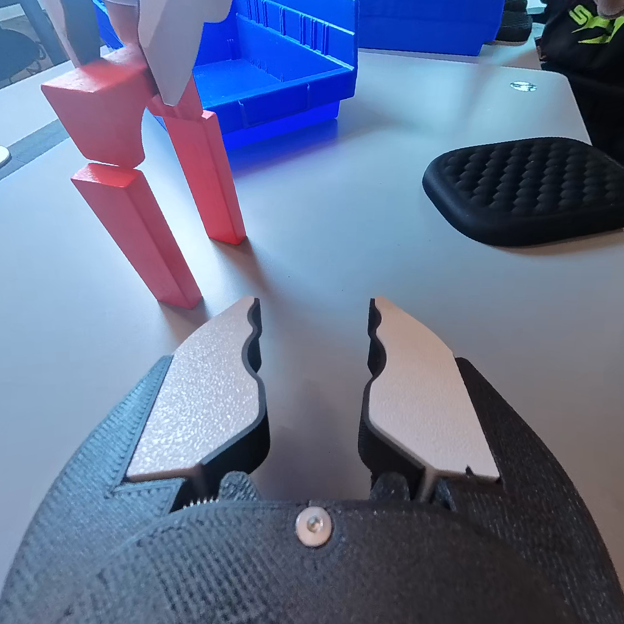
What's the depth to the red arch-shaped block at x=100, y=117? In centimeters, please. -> 12.6
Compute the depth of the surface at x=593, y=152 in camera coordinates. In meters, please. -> 0.287
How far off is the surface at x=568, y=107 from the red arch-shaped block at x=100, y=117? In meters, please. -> 0.525
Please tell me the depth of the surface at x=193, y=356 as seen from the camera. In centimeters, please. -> 9.2
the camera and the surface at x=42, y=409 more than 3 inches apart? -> Yes.
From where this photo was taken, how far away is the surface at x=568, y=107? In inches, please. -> 15.4
